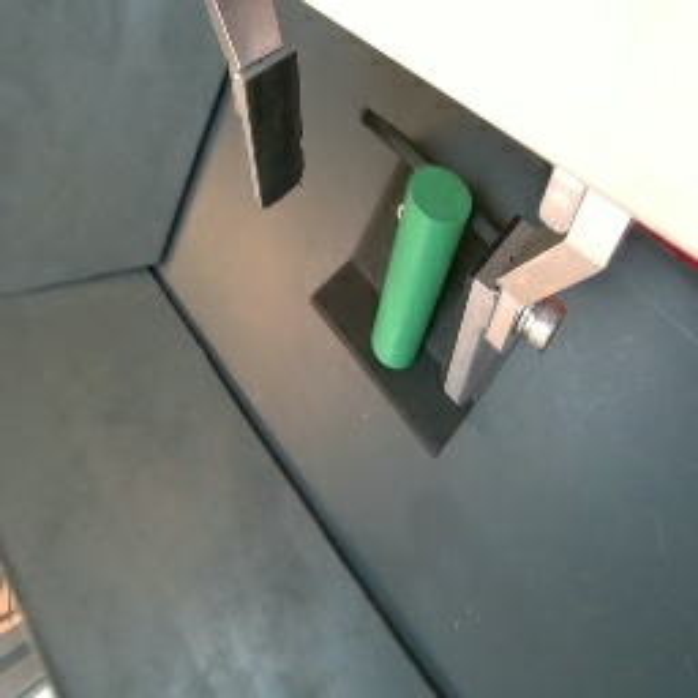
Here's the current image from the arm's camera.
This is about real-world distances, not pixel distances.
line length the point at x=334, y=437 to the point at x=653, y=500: 0.215 m
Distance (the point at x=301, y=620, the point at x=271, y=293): 0.201 m
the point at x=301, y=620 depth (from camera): 0.330 m
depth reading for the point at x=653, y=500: 0.245 m
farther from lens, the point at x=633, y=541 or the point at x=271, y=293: the point at x=271, y=293
